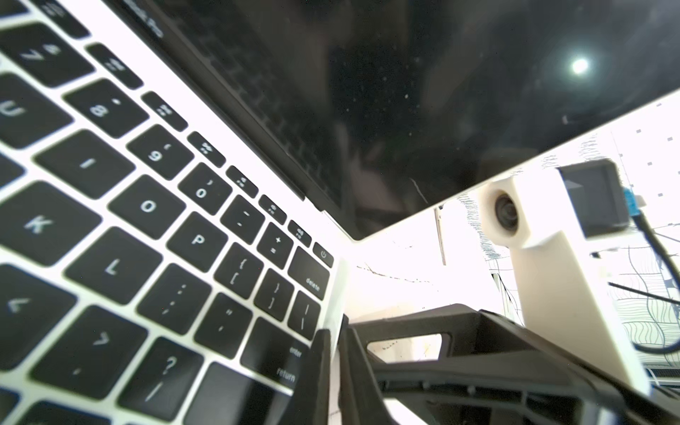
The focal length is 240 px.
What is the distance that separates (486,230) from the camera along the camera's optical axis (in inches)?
5.63

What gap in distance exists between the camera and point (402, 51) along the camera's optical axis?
0.261ft

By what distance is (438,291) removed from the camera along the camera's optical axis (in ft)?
0.866

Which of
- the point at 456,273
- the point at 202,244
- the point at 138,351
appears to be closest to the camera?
the point at 138,351

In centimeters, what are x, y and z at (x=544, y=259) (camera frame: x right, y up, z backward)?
(9.9, -2.3, -11.2)

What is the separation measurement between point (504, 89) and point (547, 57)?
1.2cm

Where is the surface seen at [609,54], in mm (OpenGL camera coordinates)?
(81, 42, -70)

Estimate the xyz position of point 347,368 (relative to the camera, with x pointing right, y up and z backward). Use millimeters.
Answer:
(4, -47, -74)

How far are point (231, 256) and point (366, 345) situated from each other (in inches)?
3.46

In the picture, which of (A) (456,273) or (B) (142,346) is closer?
(B) (142,346)

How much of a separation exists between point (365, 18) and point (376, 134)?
0.038 meters

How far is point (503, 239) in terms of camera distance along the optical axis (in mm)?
132

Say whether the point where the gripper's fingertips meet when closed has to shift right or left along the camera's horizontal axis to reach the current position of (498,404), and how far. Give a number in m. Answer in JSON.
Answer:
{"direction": "right", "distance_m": 0.057}

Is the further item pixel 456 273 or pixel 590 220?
pixel 456 273

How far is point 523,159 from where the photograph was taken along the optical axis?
9.8cm

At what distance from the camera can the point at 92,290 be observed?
61 mm

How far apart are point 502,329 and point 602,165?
0.083m

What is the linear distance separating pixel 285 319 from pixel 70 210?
0.076 m

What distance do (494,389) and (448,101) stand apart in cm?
9.8

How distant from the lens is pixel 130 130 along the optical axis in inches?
3.02

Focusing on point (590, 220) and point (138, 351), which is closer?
point (138, 351)

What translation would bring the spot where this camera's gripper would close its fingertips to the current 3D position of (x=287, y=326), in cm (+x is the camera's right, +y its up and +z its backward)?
(-2.0, 0.3, -0.6)

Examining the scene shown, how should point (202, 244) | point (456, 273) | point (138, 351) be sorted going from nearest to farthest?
1. point (138, 351)
2. point (202, 244)
3. point (456, 273)

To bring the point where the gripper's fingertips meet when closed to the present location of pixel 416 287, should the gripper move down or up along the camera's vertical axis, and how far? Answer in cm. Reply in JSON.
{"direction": "down", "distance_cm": 2.1}

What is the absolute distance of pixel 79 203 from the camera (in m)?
0.064

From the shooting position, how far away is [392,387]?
95mm

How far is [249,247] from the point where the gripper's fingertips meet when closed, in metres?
0.050
